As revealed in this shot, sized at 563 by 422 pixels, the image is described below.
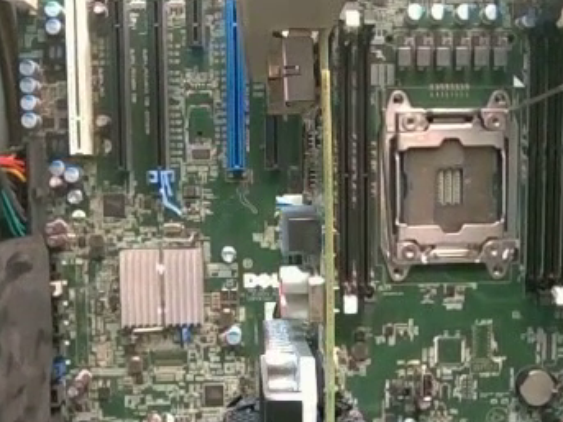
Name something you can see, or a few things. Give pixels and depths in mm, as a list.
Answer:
- gpu (294, 404): 123 mm
- motherboard (462, 340): 363 mm

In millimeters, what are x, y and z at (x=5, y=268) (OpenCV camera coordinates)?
(-117, 24, 270)

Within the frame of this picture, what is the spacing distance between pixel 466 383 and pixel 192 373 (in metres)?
0.155

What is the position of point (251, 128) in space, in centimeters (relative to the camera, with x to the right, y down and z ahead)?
(-1.6, -4.4, 35.0)

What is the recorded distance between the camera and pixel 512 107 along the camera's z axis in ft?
1.156

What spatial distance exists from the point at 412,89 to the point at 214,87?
0.107 metres

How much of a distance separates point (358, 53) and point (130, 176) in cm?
13.9

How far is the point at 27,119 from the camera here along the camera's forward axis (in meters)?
0.335

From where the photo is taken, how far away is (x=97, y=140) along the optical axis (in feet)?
1.125

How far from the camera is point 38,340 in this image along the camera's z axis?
0.305m

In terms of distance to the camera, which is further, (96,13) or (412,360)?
(412,360)

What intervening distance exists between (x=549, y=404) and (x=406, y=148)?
16.8 cm

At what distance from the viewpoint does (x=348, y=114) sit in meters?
0.351

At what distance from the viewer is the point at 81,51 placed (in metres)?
0.334

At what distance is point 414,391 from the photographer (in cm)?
36.3

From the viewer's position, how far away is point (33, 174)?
0.326 metres
